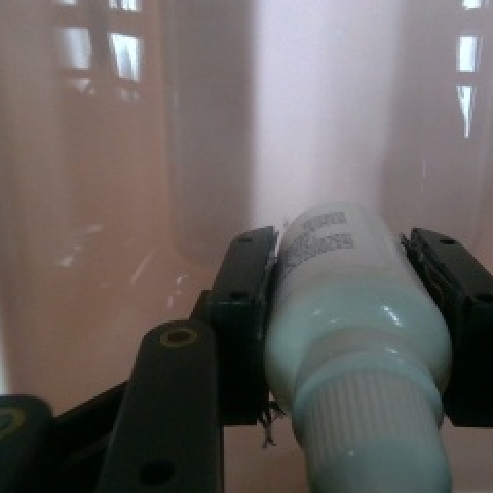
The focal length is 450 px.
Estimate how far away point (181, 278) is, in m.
0.206
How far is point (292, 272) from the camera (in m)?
0.081
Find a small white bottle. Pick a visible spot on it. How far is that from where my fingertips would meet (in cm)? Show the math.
Where the fingertips would meet: at (332, 272), depth ≈ 11.2 cm
Small white bottle: at (356, 344), depth ≈ 6.6 cm
Forward = object depth - fingertip depth = 6.6 - 11.2 = -4.6 cm
Right of the fingertips ≈ 0.0 cm
Down from the fingertips ≈ 0.8 cm
Total distance = √(forward² + right² + down²) = √((-4.6)² + 0.0² + 0.8²) = 4.7 cm
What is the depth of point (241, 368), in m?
0.077
